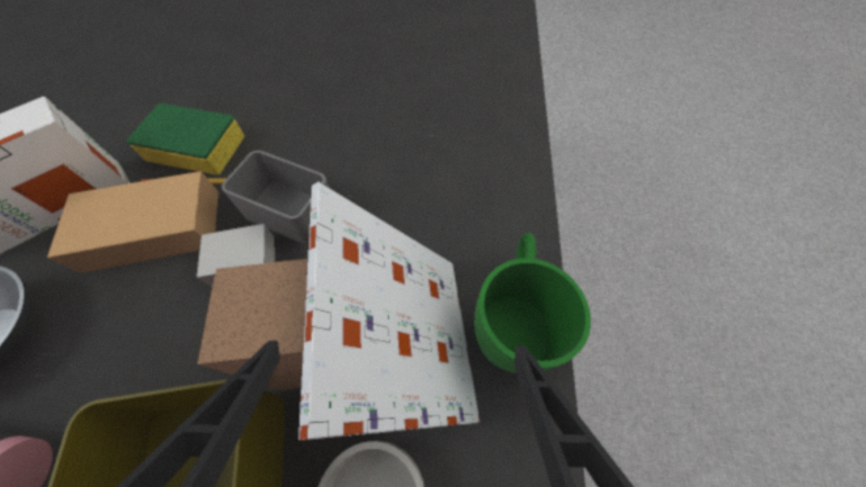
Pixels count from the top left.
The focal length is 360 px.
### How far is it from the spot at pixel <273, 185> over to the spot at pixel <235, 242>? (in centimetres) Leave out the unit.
10

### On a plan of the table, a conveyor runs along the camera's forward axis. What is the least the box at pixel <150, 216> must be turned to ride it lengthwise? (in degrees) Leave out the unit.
74

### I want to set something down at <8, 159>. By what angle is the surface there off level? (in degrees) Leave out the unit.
90

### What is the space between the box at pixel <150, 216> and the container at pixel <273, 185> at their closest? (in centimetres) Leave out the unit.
3

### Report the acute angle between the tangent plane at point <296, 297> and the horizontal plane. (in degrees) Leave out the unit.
0

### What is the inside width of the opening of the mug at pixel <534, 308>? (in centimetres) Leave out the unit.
8

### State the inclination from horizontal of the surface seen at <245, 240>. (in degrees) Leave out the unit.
0

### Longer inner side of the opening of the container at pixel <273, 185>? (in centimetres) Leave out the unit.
9

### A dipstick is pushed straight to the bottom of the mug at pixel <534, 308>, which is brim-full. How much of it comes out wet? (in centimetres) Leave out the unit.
7

